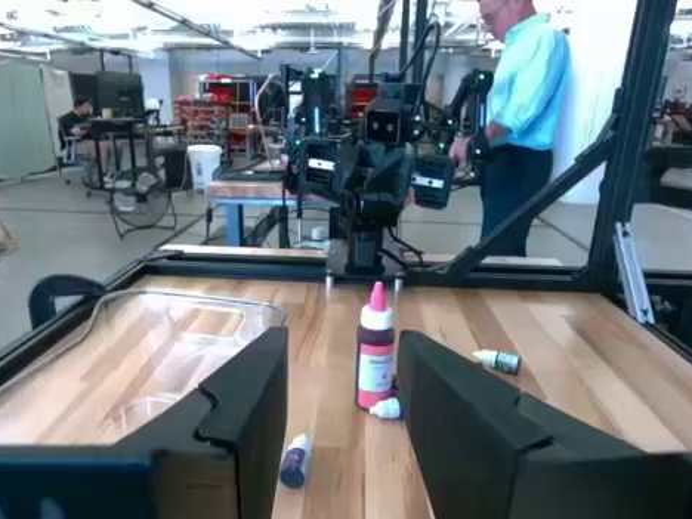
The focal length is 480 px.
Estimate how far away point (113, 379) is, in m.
0.50
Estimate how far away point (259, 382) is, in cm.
7.6
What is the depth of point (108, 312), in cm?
66.3
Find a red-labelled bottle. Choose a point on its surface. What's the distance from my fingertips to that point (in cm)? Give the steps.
Where the fingertips would meet: pixel (352, 353), depth ≈ 11.0 cm
Red-labelled bottle: pixel (374, 331), depth ≈ 41.7 cm
Forward = object depth − fingertip depth = 41.7 − 11.0 = 30.7 cm
Right of the fingertips ≈ 4.8 cm
Down from the fingertips ≈ 3.5 cm
Total distance = √(forward² + right² + down²) = √(30.7² + 4.8² + 3.5²) = 31.3 cm
